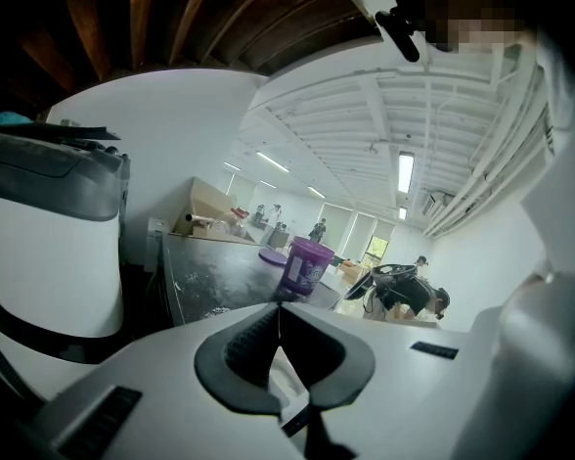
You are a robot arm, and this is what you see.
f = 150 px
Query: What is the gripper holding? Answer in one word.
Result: Nothing
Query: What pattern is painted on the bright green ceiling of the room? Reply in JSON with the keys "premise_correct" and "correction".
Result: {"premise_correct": false, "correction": "The room's ceiling is white, with exposed beams and pipes, not bright green."}
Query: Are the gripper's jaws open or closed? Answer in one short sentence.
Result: The gripper's jaws are closed, with their tips together.
Query: What's the spatial distance between the tub at pixel [304, 267] and the spot at pixel [279, 115]? I need it in centimeters.
Result: Best guess: 263 centimetres.
Query: Which is at less depth: the spot at pixel [279, 115] or the spot at pixel [152, 261]?
Result: The closer one is the spot at pixel [152, 261].
Query: Estimate the extra distance from the camera to the spot at pixel [347, 150] compared with the tub at pixel [304, 267]. I need it in centimeters.
Result: About 204 centimetres further away.
Query: Compute the depth of the spot at pixel [324, 287] in camera coordinates. I need it in centimeters.
Result: It's roughly 62 centimetres from the lens.
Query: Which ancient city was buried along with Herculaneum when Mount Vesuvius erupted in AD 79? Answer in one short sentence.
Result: Pompeii was buried along with Herculaneum.
